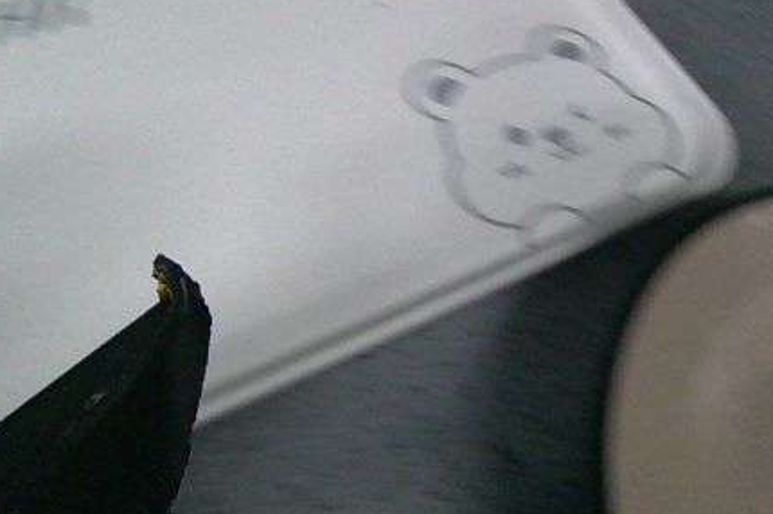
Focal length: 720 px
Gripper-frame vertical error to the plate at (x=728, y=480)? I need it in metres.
down: 0.115 metres

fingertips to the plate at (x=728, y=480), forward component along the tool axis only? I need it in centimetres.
5.5 centimetres

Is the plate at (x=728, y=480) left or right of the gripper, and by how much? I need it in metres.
right: 0.076 metres

